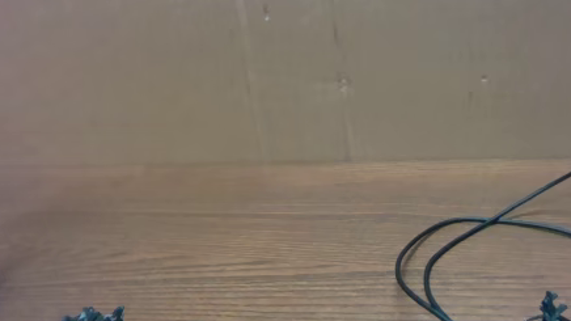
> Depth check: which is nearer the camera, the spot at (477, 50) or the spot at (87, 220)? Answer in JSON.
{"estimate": "spot at (477, 50)"}
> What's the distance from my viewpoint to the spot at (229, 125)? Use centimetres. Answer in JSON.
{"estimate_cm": 70.8}
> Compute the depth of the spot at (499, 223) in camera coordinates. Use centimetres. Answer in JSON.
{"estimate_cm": 42.8}
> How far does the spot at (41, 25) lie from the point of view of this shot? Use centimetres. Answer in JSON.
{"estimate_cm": 77.0}
